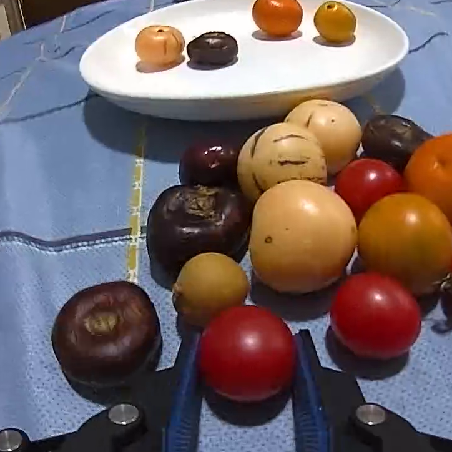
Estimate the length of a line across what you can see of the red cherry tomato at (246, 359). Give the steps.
Real size ~ 3.0 cm
Opposite edges: (241, 402), (254, 305)
Apparent size = sqrt((254 - 241)**2 + (402 - 305)**2) = 98 px
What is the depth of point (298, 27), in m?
0.304
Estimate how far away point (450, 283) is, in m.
0.123
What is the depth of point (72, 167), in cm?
22.2
